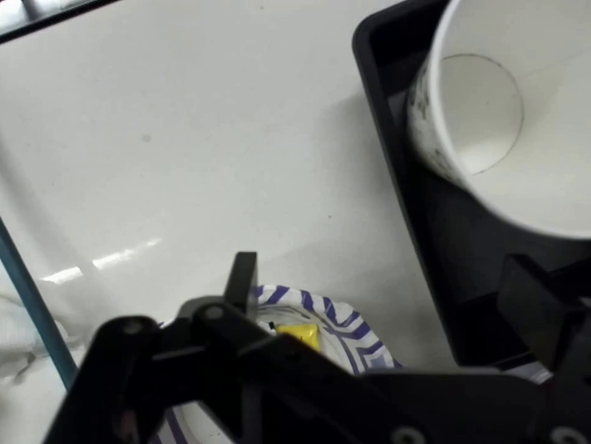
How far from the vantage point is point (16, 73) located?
0.768 ft

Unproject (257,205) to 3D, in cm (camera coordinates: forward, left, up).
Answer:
(25.0, 2.1, 0.9)

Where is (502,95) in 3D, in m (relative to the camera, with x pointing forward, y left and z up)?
(0.239, -0.109, 0.067)

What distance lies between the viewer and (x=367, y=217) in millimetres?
252

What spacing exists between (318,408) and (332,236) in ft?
0.586

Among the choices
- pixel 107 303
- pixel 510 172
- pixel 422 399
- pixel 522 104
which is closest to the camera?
pixel 422 399

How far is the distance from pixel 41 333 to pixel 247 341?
0.555ft

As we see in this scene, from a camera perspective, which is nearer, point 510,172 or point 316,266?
point 510,172

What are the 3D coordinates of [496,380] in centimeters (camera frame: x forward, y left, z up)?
(9.5, -4.2, -3.3)

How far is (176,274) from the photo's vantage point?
0.255 meters

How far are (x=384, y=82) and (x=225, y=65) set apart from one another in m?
0.084

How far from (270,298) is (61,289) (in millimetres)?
125

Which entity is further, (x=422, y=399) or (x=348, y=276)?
(x=348, y=276)

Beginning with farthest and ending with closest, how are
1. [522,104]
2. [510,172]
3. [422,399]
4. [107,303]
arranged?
1. [107,303]
2. [522,104]
3. [510,172]
4. [422,399]

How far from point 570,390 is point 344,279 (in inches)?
7.01

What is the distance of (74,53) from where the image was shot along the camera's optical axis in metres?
0.233

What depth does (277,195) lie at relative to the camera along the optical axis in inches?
9.81

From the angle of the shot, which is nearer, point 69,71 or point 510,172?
point 510,172

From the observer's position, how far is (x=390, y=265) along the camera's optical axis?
0.258 m

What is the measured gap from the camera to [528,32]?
19.5cm

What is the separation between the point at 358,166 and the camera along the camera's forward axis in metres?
0.247

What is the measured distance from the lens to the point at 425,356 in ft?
0.878

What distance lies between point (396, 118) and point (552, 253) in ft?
0.389
